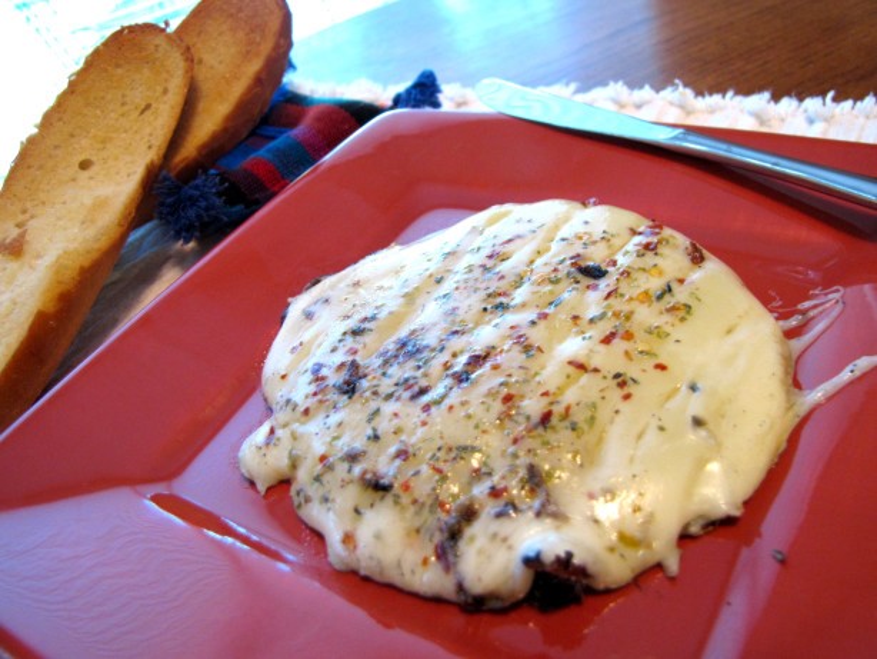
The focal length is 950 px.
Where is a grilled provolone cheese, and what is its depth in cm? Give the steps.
Position in the image: (523, 402)
Opposite edges: (244, 445), (789, 363)
Apparent span = sqrt((789 - 244)**2 + (445 - 363)**2) = 551 px
Actual span ~ 12.5 cm
Distance = focal length * actual span / apparent span = 950 * 12.5 / 551 = 21.6 cm
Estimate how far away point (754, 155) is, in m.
0.252
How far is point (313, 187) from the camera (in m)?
0.309
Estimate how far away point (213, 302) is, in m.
0.283
